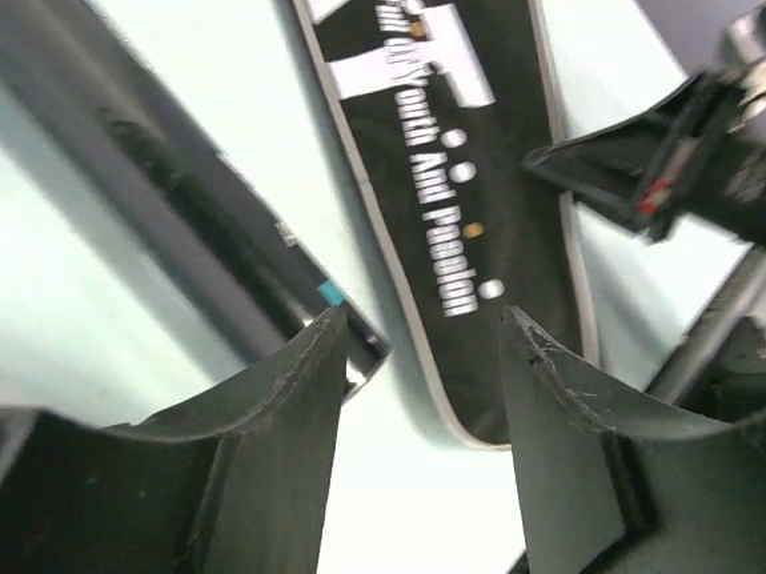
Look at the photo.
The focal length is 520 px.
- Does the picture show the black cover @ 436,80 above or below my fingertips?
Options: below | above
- above
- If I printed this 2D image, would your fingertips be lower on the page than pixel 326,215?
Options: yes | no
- yes
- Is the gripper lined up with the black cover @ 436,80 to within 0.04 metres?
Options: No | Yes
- No
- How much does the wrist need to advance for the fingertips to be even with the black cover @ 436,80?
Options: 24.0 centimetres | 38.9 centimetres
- 24.0 centimetres
